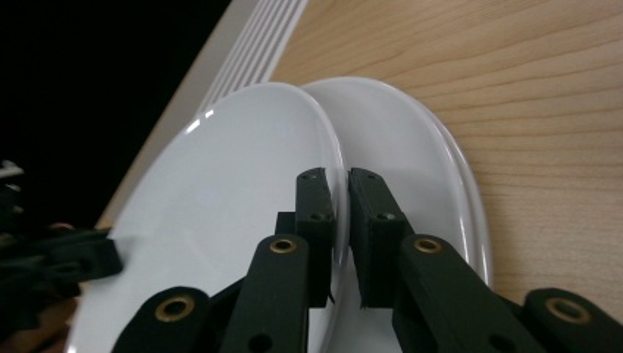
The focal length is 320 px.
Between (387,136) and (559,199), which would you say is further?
(387,136)

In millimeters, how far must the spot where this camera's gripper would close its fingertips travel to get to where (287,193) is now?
53

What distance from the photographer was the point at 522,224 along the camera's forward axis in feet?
0.315

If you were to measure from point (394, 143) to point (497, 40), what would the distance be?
69 millimetres

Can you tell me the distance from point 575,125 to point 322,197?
0.084 meters

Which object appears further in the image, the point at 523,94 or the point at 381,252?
the point at 523,94

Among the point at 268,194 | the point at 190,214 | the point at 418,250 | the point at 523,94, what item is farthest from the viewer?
the point at 190,214

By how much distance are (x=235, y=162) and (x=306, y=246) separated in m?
0.135

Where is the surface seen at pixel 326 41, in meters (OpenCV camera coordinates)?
(0.012, -0.104, 0.247)

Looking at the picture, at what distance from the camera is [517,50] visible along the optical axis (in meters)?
0.127

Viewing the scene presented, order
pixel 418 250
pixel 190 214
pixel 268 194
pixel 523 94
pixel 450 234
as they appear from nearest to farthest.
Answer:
pixel 418 250 → pixel 450 234 → pixel 523 94 → pixel 268 194 → pixel 190 214

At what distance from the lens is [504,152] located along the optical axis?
0.362ft

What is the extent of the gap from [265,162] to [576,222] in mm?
133

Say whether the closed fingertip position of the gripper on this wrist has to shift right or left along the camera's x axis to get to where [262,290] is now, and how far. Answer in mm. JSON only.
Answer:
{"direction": "left", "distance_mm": 17}

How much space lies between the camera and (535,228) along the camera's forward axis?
93 millimetres

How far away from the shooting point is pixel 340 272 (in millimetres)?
87

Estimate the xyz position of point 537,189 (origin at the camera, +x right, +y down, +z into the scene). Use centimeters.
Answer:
(7.0, 0.4, 9.8)

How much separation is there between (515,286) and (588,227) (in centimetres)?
2.5

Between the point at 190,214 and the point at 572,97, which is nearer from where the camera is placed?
the point at 572,97

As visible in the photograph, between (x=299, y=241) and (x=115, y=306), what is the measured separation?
0.191m

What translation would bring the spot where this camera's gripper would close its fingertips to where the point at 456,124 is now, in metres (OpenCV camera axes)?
(0.050, -0.028, 0.017)

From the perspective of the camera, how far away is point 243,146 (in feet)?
0.620

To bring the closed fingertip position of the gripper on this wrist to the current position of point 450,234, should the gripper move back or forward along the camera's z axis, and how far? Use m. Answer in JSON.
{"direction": "back", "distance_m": 0.023}

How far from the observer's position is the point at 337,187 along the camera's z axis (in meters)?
0.096

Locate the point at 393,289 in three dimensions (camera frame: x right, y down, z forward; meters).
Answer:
(0.019, 0.026, 0.073)

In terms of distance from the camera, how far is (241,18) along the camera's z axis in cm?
48.9

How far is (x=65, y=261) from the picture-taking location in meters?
0.204
